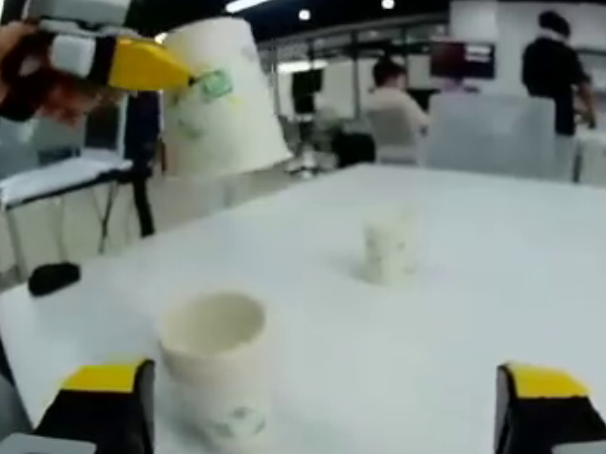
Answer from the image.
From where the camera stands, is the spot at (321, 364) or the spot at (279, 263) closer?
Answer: the spot at (321, 364)
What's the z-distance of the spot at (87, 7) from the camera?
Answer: 19.5 centimetres
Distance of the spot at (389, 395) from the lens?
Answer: 27.6 centimetres
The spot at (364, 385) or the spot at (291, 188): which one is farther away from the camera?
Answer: the spot at (291, 188)
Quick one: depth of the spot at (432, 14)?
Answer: 456.2 centimetres
